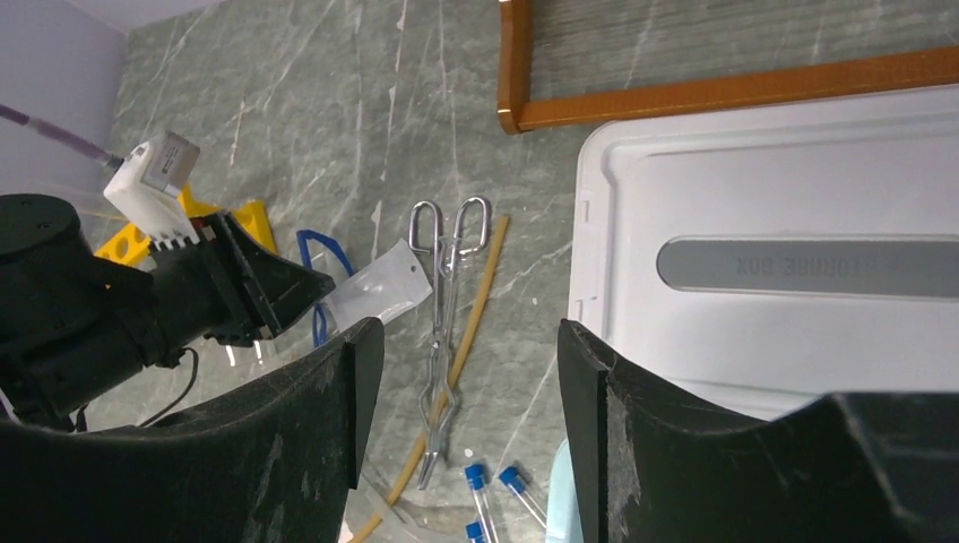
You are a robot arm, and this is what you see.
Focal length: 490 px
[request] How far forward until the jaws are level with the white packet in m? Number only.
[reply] 0.189
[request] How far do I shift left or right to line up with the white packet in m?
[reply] left by 0.085
